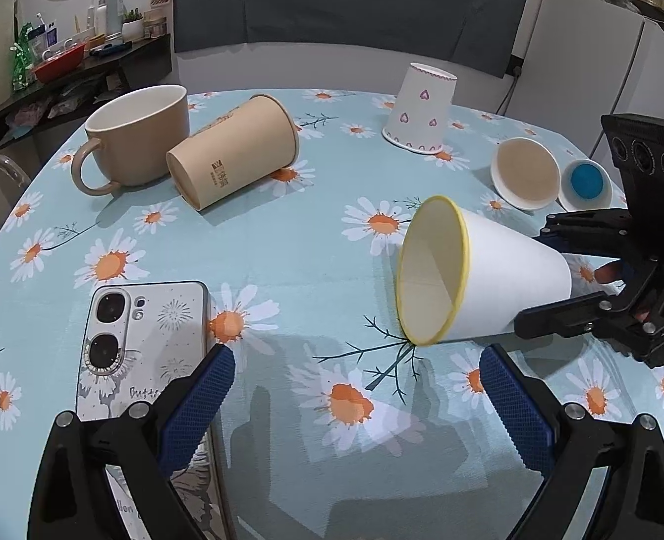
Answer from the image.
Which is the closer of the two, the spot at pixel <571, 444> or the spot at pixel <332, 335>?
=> the spot at pixel <571, 444>
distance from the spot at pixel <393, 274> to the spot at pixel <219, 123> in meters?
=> roughly 0.160 m
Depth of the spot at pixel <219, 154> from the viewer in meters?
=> roughly 0.184 m
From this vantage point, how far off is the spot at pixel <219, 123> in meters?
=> roughly 0.189 m
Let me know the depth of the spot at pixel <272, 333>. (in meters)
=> roughly 0.157 m
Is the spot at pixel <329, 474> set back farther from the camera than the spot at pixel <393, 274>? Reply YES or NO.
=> NO
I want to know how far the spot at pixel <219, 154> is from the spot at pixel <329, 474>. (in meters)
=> roughly 0.195 m
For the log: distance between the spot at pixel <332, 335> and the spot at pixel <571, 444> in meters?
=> roughly 0.126 m
